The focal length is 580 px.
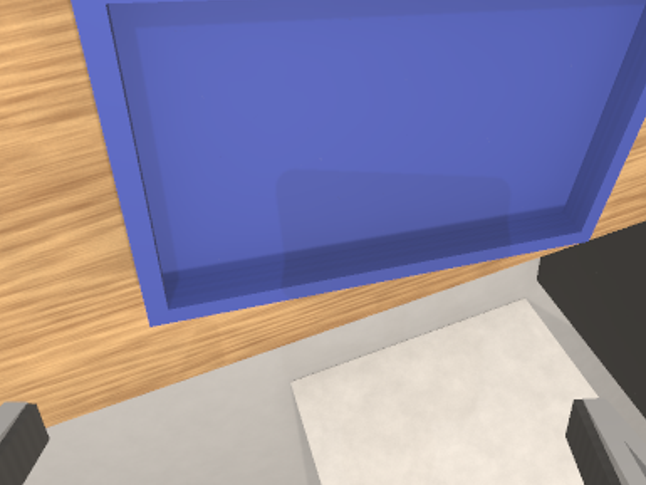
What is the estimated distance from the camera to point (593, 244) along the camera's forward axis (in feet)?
3.891

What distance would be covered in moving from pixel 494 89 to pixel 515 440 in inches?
48.80

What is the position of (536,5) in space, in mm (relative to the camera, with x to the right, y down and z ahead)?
(68, -76, 181)

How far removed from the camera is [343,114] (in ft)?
0.615

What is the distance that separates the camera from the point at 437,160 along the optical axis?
0.212 meters

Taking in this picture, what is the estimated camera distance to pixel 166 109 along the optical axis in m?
0.170

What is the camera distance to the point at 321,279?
0.709 ft

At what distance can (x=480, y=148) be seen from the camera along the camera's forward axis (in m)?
0.214

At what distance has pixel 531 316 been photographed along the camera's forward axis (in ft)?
4.908

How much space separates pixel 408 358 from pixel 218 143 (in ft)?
4.421

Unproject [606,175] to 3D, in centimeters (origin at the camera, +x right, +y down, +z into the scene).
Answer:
(11.3, -2.7, 22.3)

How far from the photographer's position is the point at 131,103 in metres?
0.166
